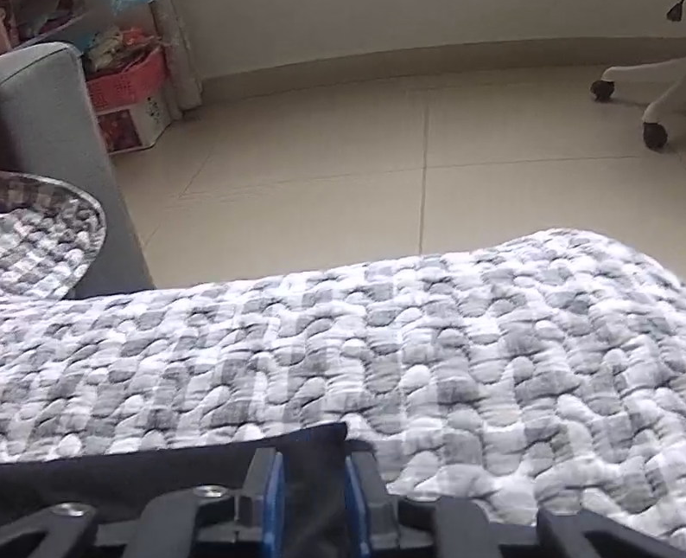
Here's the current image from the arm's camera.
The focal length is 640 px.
What is the distance between the camera and pixel [125, 382], in metres? Just the number.
0.32
depth of pixel [187, 112]
Answer in metres. Just the number.
2.14
What's the distance to pixel [414, 24] from the camera position, in metres? Just the number.
1.98
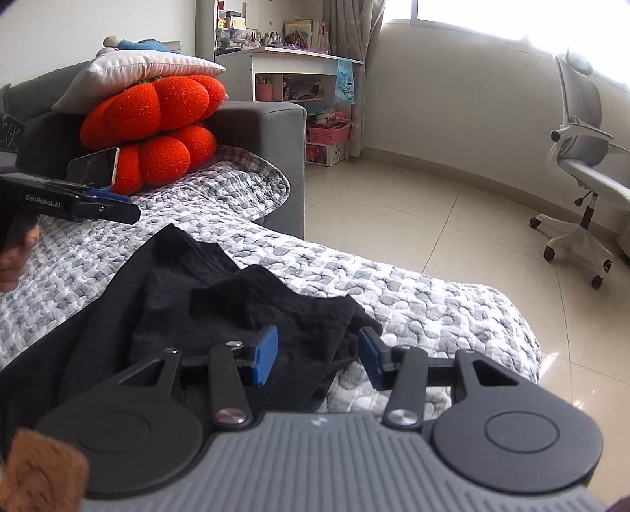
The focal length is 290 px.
What is the distance between the camera and pixel [443, 67], in metres? Just the number.
1.46
depth of pixel [337, 359]
Answer in metres. Just the number.
0.20
What's the distance to pixel [223, 311] from the camera position, in metres? Just the number.
0.23
